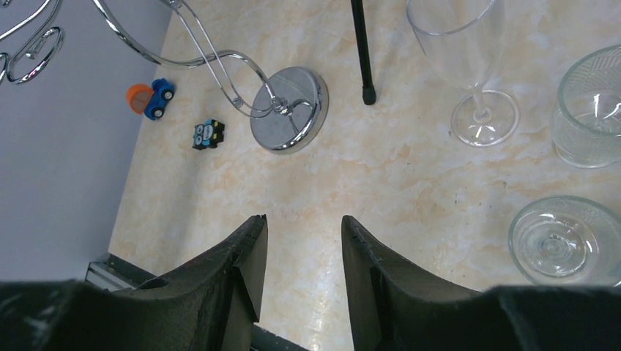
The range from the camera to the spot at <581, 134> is 0.22 meters.
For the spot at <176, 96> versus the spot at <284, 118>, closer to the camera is the spot at <284, 118>.
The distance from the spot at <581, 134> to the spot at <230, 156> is 0.49 meters.
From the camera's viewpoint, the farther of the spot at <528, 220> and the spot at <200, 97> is the spot at <200, 97>.
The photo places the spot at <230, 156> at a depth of 0.58 meters.
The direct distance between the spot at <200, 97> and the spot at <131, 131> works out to 0.28 meters.
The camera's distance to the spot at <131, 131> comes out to 0.83 meters.
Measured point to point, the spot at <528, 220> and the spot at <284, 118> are 0.35 meters apart.
